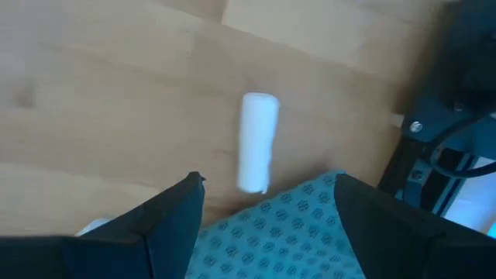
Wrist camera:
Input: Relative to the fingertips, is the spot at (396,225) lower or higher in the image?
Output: lower
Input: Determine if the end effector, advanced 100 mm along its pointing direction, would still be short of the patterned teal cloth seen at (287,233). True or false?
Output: false
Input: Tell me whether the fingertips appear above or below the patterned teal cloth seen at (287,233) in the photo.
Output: above
